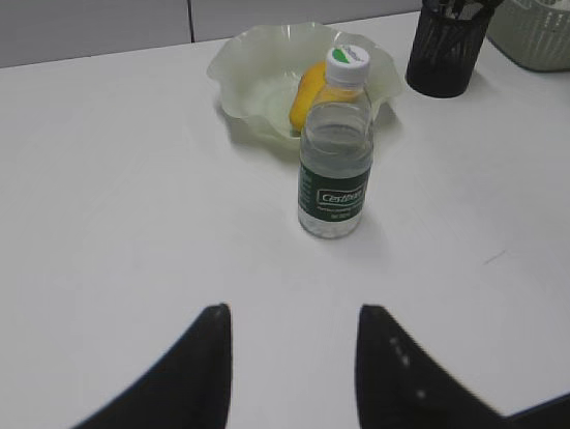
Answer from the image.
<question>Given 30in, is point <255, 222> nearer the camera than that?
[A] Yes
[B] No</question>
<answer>A</answer>
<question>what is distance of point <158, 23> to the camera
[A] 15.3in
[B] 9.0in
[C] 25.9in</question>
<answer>C</answer>
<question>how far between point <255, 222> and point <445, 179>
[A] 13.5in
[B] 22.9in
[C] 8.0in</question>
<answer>C</answer>
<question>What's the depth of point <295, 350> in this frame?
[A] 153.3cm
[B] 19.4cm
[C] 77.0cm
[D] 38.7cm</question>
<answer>D</answer>
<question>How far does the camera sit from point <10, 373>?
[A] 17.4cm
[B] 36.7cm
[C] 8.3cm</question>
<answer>B</answer>
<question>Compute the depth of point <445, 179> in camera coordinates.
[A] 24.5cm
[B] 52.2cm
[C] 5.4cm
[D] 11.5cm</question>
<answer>B</answer>
